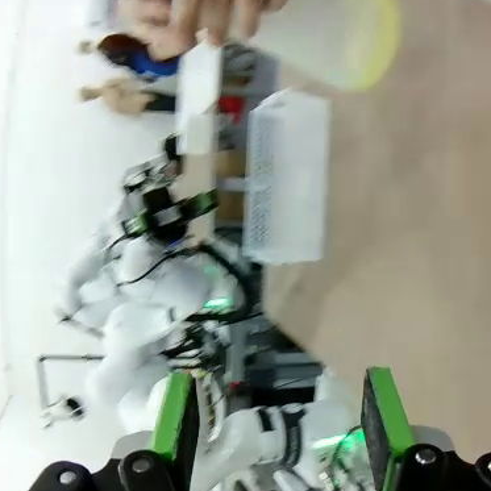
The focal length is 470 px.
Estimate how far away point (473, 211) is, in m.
0.44
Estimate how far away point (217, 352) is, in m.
2.10
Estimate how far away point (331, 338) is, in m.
0.73
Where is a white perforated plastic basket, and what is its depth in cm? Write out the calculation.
Pixel: (291, 123)
Opposite edges: (282, 263), (291, 89)
Size in pixels = √((291 - 282)² + (263 - 89)²) = 174 px
Actual size ≈ 27.7 cm
Distance from the camera = focal length × actual size / size in pixels = 470 × 27.7 / 174 = 74.8 cm
